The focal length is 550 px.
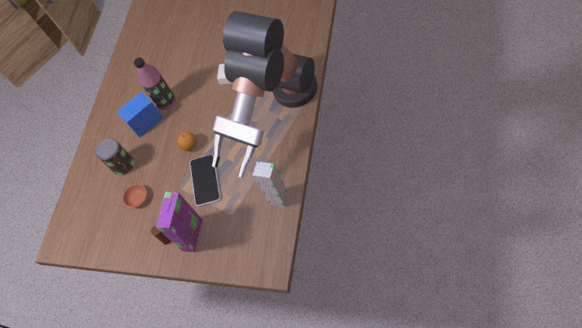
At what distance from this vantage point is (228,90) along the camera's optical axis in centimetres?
176.7

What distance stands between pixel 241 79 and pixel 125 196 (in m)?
0.552

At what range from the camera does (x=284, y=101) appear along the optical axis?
5.462 ft

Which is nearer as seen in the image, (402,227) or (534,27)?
(402,227)

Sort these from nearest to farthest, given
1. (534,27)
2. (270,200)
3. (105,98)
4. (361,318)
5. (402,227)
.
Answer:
1. (270,200)
2. (105,98)
3. (361,318)
4. (402,227)
5. (534,27)

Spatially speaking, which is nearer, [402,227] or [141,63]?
[141,63]

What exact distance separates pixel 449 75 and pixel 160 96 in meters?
1.353

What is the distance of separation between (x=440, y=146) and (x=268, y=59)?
1201mm

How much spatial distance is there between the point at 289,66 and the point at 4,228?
5.850 ft

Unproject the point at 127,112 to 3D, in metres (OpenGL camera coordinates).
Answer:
(-0.502, 0.157, -1.686)

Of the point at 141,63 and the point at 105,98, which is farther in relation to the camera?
the point at 105,98

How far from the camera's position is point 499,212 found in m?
2.127

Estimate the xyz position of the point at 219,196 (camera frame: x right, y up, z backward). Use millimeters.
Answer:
(-205, -93, -1583)

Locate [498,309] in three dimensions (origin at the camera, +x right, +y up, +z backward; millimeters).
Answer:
(739, -517, -1965)

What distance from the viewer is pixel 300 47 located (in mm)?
1791

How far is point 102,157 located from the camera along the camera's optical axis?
160.3 cm

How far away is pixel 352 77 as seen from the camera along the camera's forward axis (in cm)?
256.3

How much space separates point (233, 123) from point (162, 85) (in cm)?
40.3

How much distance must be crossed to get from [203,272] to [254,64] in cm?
57.7

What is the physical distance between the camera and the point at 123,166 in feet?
5.448

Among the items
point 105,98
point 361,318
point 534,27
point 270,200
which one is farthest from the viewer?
point 534,27

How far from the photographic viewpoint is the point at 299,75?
1.570 meters

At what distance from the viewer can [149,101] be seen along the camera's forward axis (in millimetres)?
1690
